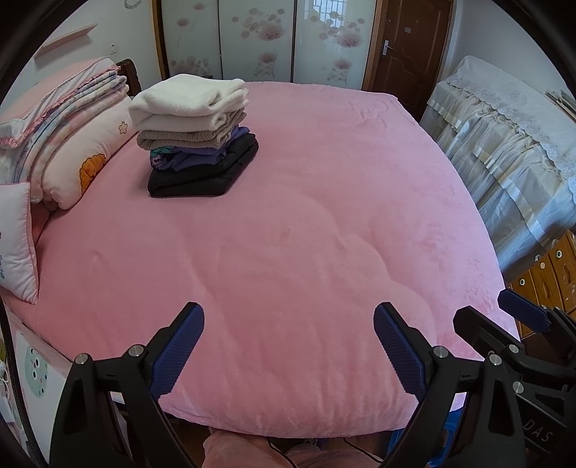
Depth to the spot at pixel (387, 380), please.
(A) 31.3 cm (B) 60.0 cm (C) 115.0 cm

A

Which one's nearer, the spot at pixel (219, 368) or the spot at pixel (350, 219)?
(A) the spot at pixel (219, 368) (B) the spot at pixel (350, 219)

A

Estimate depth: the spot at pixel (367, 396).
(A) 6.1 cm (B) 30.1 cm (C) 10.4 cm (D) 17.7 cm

B

